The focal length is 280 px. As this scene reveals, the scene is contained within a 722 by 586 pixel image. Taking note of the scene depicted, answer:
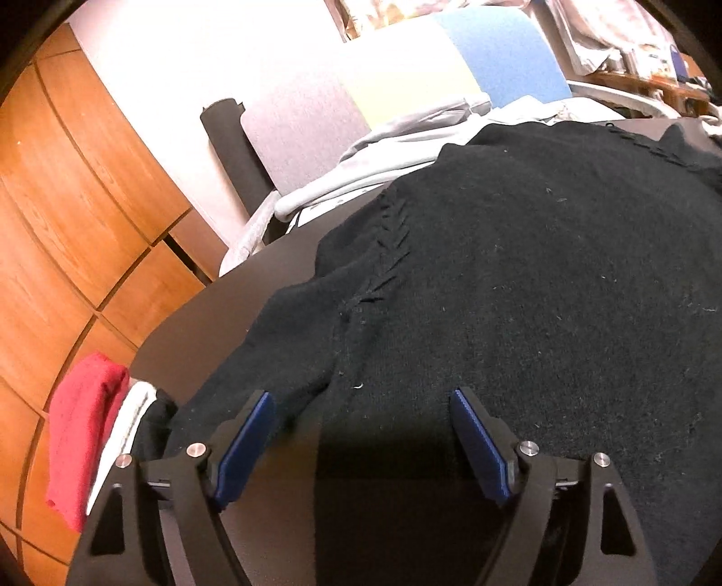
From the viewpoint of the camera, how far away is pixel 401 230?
21.5cm

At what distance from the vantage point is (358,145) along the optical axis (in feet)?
2.26

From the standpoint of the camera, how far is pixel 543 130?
222mm

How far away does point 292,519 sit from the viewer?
0.368ft

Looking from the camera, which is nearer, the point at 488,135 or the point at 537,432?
the point at 537,432

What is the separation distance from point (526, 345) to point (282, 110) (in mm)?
949

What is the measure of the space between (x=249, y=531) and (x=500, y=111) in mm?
899

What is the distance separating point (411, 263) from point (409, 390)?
0.09 meters

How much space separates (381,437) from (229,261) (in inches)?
22.16

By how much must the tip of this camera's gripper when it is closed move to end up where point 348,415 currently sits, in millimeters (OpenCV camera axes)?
(-6, 14, 0)

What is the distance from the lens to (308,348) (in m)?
0.18

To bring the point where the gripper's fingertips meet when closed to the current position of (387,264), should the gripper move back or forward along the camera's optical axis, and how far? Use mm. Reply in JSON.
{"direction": "forward", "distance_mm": 62}

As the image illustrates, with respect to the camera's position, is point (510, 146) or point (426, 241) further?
point (510, 146)

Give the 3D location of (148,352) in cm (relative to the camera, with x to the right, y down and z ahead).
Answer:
(-45.3, 7.9, 46.3)

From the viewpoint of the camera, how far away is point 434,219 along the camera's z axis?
204mm

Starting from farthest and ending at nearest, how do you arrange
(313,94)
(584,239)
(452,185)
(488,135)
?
(313,94) → (488,135) → (452,185) → (584,239)

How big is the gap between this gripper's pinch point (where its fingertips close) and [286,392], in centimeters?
5.5

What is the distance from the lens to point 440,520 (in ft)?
0.27

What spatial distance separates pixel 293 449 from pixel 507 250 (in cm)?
17.5

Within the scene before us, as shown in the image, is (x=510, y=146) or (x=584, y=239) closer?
(x=584, y=239)

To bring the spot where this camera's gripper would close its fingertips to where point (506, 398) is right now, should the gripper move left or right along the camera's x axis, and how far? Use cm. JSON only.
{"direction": "right", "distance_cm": 6.1}

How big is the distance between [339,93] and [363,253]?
75.6cm

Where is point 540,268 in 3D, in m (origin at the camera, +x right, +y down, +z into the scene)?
(0.100, -0.026, 0.129)

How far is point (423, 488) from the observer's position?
0.310 ft

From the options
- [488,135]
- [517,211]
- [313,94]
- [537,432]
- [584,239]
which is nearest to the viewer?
[537,432]

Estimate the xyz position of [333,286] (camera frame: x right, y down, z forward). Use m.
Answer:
(-0.020, -0.021, 0.204)

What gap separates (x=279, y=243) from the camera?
15.96 inches
